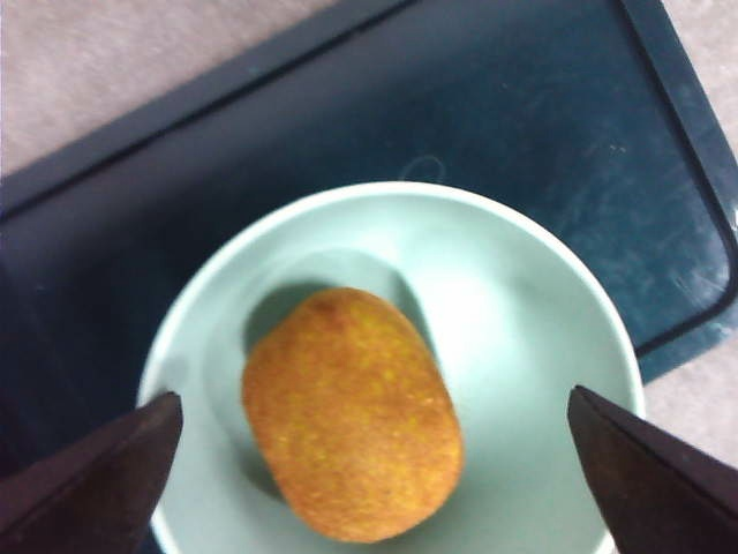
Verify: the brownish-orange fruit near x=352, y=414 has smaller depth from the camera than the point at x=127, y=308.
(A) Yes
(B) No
(A)
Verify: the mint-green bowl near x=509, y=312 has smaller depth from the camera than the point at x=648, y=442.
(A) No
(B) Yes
(A)
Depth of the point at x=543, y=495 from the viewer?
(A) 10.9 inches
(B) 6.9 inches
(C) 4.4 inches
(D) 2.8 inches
(B)
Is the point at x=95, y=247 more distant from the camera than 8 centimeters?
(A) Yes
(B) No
(A)
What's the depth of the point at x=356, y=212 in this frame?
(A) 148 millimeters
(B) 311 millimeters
(A)
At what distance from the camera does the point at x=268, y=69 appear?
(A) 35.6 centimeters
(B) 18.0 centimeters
(B)
